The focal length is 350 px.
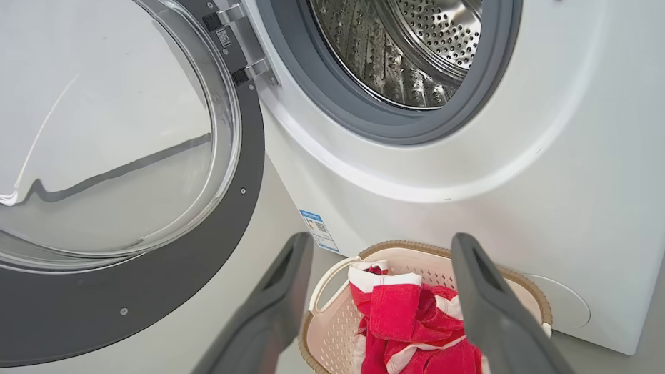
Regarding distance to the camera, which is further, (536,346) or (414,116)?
(414,116)

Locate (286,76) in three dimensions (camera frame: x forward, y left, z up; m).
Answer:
(0.550, 0.067, 0.163)

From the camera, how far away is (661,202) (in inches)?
10.60

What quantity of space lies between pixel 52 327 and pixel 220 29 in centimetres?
39.4

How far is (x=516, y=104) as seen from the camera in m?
0.333

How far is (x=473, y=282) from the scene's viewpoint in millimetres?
80

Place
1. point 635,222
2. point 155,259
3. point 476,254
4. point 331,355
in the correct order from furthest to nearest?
point 331,355 > point 155,259 > point 635,222 > point 476,254

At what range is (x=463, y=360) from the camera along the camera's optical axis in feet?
1.432

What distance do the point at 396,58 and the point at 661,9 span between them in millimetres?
578

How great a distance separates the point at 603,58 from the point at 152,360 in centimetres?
90.8

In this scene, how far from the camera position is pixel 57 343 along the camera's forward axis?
1.029 feet

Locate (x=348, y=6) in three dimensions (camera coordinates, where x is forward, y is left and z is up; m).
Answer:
(0.742, -0.036, 0.365)

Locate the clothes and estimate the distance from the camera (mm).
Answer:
(415, 345), 449 mm

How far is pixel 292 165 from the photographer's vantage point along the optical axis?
661 mm

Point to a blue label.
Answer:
(321, 229)

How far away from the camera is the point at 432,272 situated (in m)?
0.530

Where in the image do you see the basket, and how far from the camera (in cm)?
(333, 329), 52.2 cm

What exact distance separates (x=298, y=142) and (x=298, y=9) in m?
0.193

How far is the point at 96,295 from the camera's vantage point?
0.347 meters

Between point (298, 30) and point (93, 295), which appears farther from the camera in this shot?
point (298, 30)
